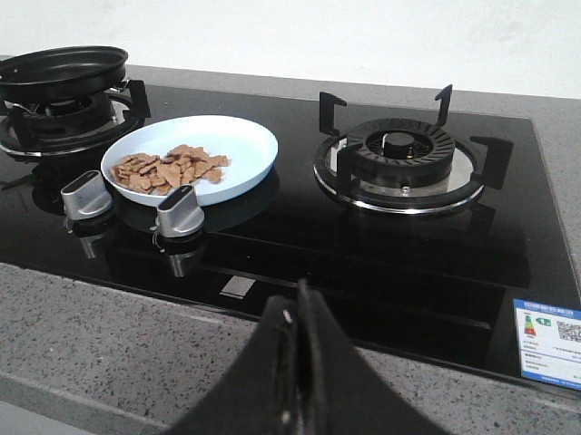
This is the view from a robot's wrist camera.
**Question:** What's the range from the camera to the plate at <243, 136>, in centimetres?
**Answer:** 53.6 centimetres

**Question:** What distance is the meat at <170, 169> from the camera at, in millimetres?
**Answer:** 459 millimetres

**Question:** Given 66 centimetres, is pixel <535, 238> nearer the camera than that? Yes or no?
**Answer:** yes

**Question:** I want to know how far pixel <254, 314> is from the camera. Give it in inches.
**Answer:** 12.7 inches

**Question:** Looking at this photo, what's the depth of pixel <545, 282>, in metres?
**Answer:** 0.336 metres

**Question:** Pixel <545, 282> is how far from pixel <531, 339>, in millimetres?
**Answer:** 61 millimetres

